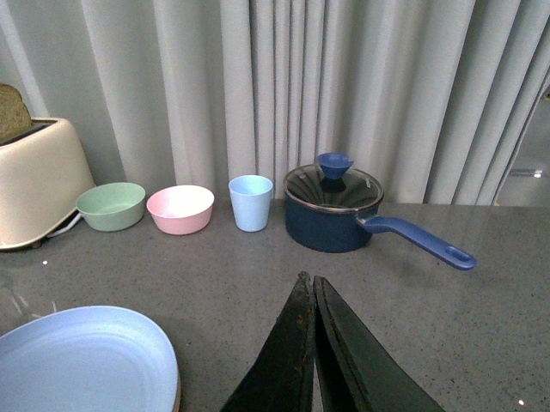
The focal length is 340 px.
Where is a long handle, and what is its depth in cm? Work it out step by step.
Location: (425, 241)
Opposite edges: (357, 214), (476, 262)
Size in the image = √((476 − 357)² + (262 − 214)²) = 128 px
Physical size ≈ 17.6 cm
Depth = focal length × physical size / size in the image = 340 × 17.6 / 128 = 46.8 cm
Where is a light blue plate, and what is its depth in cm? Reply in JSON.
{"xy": [82, 360], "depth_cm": 36.4}
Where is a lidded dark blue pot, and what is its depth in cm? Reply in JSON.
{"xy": [333, 209], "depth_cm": 51.2}
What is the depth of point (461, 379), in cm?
36.7
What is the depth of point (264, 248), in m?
0.56
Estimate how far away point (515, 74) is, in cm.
56.3
